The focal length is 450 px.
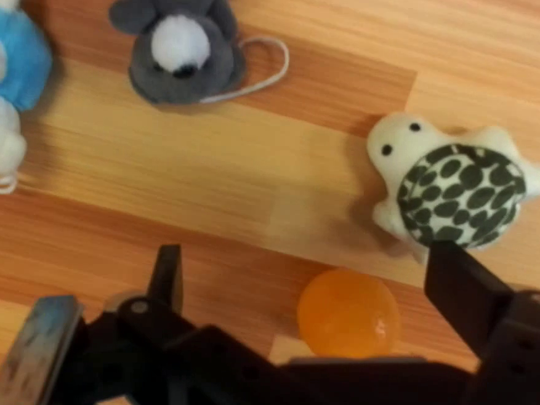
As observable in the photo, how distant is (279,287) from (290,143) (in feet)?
0.24

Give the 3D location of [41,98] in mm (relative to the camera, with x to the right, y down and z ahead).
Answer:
(-101, -46, 192)

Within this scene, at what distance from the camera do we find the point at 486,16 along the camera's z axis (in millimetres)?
192

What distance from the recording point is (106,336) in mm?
107

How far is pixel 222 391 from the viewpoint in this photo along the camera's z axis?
79mm

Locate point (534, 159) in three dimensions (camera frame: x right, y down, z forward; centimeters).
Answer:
(11.6, -1.9, 21.1)

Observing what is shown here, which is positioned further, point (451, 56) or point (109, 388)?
point (451, 56)

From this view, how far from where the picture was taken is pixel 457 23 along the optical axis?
0.19 metres

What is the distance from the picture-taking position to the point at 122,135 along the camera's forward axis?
0.20 m

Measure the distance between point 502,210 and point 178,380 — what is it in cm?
14.6

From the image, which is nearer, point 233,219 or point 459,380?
point 459,380

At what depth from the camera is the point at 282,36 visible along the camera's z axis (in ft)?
0.62

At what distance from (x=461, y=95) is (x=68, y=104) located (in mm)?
170

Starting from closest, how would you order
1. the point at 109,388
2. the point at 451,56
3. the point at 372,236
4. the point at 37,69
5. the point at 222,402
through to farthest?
the point at 222,402 < the point at 109,388 < the point at 37,69 < the point at 451,56 < the point at 372,236

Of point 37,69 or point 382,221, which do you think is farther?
point 382,221

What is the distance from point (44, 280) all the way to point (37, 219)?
3.3cm

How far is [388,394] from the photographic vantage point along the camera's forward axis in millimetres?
88

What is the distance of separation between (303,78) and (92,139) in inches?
3.84

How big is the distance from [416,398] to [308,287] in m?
0.13

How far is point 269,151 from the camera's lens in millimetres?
204

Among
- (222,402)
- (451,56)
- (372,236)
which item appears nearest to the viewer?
(222,402)

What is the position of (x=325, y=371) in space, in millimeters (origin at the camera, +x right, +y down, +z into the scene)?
(11, 35, 93)

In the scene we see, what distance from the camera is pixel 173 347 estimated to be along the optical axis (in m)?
0.09
